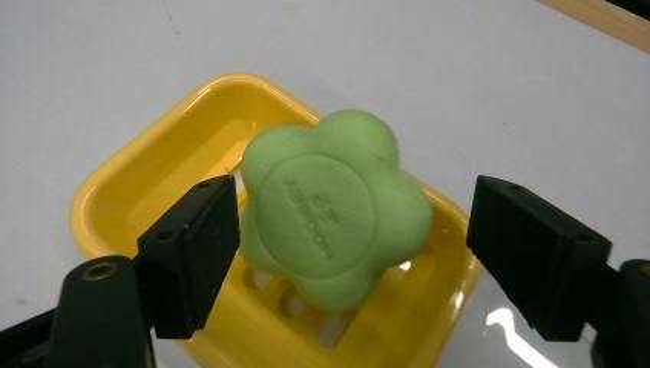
Input: Determine whether the green flower-shaped soap located at [333, 207] is located at a distance greater than 80 millimeters from the camera.
Output: yes
Input: Find the distance between the surface at [359, 249] and the yellow soap dish located at [138, 190]. Use a full sentence.
Output: A string stretched from the surface at [359, 249] to the yellow soap dish located at [138, 190] would measure 91 millimeters.
Input: what is distance of the yellow soap dish located at [138, 190] to the camera
Use a full sentence.
Output: From the viewpoint of this photo, the yellow soap dish located at [138, 190] is 131 millimeters away.
Input: Which of the surface at [618, 152] and the surface at [600, 318] is at the greater distance from the camera? Use a full sentence.
Output: Between the surface at [618, 152] and the surface at [600, 318], the object deeper in the scene is the surface at [618, 152].
Input: Find the distance between the surface at [502, 215] and the camera. Use a full sentence.
Output: The estimated depth of the surface at [502, 215] from the camera is 83 millimeters.
